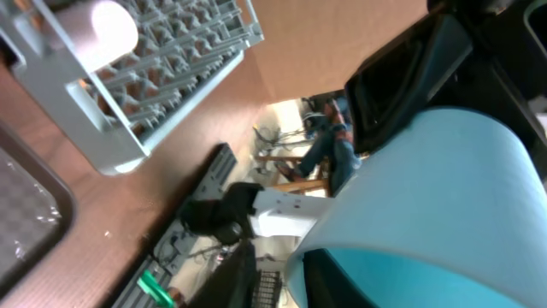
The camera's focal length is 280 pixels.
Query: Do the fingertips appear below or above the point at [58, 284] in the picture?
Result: Above
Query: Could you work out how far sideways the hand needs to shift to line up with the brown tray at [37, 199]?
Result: Left by 27.4cm
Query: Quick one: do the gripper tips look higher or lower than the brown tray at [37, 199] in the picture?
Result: Lower
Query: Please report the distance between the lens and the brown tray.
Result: About 31.6cm
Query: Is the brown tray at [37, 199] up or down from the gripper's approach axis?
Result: Down
